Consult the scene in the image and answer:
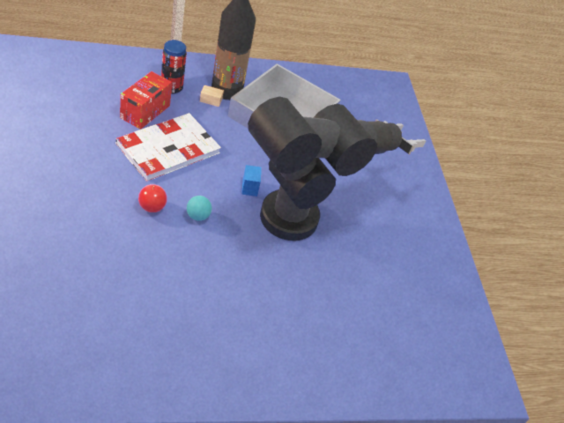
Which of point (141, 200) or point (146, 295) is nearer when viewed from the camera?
point (146, 295)

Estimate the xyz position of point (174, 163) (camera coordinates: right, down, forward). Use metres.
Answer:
(-0.256, -0.115, 1.663)

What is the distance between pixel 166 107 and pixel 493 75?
8.565 ft

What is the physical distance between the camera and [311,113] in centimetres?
191.1

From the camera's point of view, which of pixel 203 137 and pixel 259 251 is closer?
pixel 259 251

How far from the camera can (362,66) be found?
12.211ft

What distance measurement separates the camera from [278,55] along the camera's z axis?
3644 millimetres

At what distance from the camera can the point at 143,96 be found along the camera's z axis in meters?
1.71

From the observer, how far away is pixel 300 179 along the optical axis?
4.805ft

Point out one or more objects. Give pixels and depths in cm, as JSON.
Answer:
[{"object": "block", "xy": [211, 96], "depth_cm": 184.0}]

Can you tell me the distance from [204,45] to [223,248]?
7.418 feet

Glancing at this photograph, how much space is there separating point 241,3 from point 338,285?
0.72m

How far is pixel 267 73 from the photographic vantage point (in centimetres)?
189.8

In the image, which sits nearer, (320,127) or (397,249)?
(320,127)

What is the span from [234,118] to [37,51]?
1.861ft

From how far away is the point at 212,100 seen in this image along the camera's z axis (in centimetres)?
185.0

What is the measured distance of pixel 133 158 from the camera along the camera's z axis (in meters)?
1.65

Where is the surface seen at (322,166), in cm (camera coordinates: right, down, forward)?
(8.8, -9.7, 148.9)
